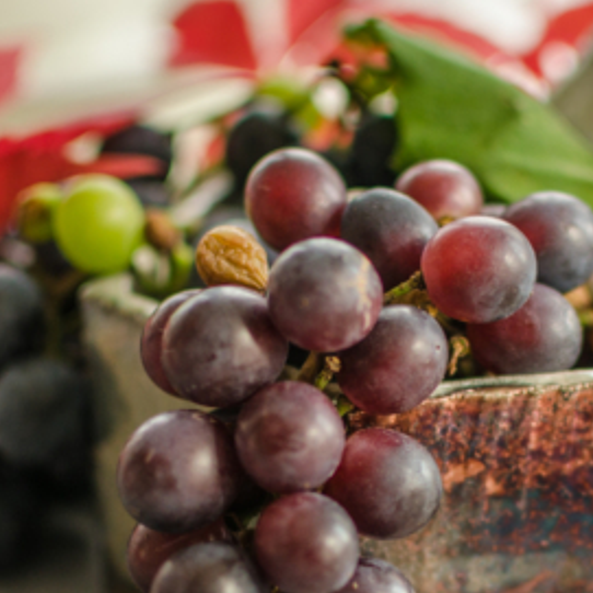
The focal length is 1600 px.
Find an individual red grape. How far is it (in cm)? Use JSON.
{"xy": [180, 471], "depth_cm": 20.3}
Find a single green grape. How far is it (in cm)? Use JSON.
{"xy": [99, 224], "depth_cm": 25.4}
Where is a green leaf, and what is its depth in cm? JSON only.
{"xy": [530, 152], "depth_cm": 26.1}
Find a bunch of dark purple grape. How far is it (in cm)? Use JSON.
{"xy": [294, 451], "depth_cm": 20.1}
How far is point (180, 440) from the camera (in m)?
0.20
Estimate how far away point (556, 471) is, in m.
0.23
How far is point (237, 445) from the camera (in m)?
0.21
